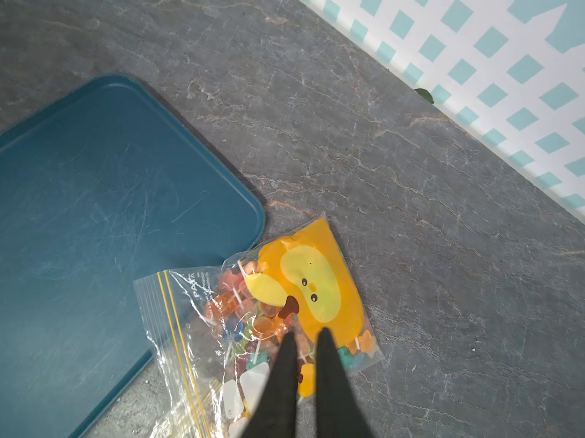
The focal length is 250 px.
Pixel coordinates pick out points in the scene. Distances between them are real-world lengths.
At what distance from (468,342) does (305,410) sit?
8.88 inches

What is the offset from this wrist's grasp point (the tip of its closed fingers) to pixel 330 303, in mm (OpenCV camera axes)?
(37, 39, 175)

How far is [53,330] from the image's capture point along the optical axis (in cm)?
24.5

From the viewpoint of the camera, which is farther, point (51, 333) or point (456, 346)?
point (456, 346)

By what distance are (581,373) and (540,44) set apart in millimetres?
426

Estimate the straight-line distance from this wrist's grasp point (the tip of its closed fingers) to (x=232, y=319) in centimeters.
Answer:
18.9

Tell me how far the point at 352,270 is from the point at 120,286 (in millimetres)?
258

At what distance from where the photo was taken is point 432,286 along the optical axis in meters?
0.325

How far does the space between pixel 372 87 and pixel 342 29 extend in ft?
0.486

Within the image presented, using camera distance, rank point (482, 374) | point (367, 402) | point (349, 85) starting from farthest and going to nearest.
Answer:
point (349, 85) > point (482, 374) > point (367, 402)

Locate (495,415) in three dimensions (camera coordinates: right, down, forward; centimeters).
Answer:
(25.0, 22.5, 29.7)

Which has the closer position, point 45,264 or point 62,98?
point 45,264

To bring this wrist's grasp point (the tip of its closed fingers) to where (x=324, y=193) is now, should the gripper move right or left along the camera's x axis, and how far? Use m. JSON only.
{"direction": "right", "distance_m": 0.040}

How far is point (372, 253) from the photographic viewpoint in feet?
1.057

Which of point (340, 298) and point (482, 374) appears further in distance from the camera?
point (482, 374)

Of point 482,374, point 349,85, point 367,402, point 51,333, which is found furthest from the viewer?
point 349,85

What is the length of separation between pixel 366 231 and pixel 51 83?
0.428 metres

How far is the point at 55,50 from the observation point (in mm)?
319

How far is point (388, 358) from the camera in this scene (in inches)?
11.56

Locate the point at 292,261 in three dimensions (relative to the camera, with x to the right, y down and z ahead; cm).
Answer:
(0.0, 4.4, 27.7)

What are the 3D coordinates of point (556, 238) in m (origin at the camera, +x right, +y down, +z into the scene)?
(0.430, 0.030, 0.379)

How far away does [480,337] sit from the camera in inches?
12.51

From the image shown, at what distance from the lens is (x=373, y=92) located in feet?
1.279

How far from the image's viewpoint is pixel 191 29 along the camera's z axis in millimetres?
361

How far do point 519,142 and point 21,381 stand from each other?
0.716m

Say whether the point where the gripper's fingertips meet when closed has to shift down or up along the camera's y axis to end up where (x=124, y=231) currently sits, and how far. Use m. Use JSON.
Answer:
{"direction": "up", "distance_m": 0.035}

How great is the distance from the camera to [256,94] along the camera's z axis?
0.352m
